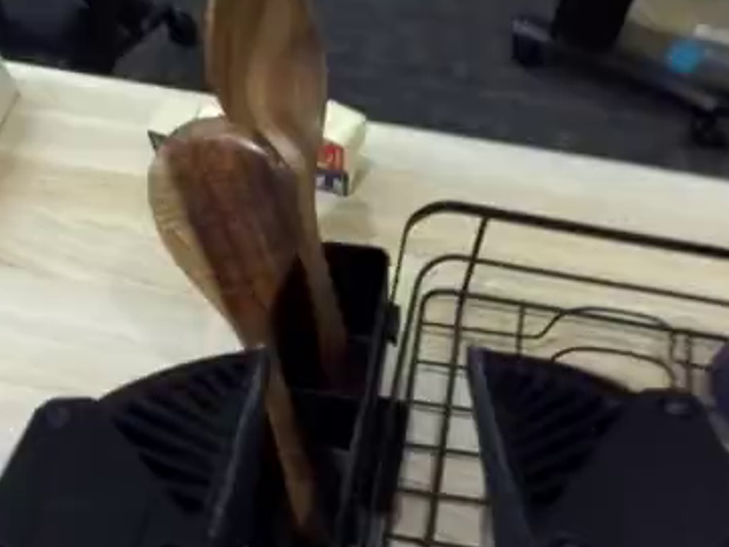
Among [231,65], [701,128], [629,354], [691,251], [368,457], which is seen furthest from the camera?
[701,128]

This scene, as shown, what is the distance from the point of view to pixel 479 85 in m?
1.808

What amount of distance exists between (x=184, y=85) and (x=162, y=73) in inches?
2.47

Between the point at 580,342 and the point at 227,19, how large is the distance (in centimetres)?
31.3

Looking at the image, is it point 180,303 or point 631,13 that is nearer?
point 180,303

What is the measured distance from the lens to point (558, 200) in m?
0.553

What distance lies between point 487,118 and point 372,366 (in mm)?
1499

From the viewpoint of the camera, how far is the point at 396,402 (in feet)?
1.412

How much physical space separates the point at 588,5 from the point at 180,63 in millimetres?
916

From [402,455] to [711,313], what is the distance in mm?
239

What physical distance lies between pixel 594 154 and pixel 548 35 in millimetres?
297

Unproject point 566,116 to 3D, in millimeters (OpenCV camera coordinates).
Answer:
(478, -373, 1769)

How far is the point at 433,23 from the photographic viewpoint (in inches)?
74.93

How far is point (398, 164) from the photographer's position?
0.564m

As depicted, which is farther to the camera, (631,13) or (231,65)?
(631,13)

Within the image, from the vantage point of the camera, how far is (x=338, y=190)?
0.541 meters

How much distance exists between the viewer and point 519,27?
1.755 metres

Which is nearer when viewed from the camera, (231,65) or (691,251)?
(231,65)

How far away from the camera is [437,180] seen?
0.558 metres

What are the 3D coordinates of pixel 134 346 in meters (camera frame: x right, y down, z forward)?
(-0.151, 0.048, 0.482)

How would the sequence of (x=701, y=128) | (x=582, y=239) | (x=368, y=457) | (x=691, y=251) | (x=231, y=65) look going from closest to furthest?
(x=231, y=65), (x=368, y=457), (x=691, y=251), (x=582, y=239), (x=701, y=128)

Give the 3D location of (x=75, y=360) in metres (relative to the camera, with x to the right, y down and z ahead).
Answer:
(-0.187, 0.056, 0.475)

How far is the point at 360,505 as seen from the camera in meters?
0.371
